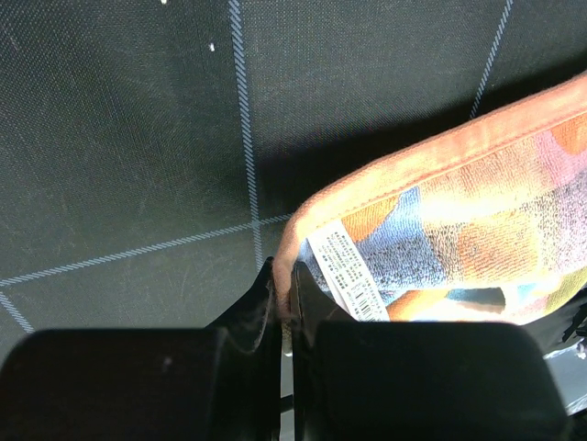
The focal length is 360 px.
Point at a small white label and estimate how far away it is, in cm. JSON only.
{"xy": [349, 279], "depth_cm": 14.0}
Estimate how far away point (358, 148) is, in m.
0.153
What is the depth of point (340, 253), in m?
0.140
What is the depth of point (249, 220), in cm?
15.7
